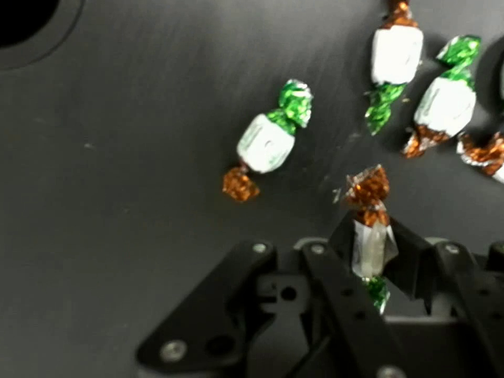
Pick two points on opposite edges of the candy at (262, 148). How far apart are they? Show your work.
Real span: about 6.1 cm
Endpoints: (231, 196), (305, 84)
Span in the image = sqrt((305 - 231)^2 + (196 - 84)^2) = 134 px
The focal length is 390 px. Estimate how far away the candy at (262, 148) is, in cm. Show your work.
Distance = focal length * real span / span in the image = 390 * 6.1 / 134 = 17.8 cm
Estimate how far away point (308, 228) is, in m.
0.199
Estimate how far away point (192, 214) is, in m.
0.192
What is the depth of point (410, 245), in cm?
12.9
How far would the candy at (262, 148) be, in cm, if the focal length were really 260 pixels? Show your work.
Distance = focal length * real span / span in the image = 260 * 6.1 / 134 = 11.8 cm
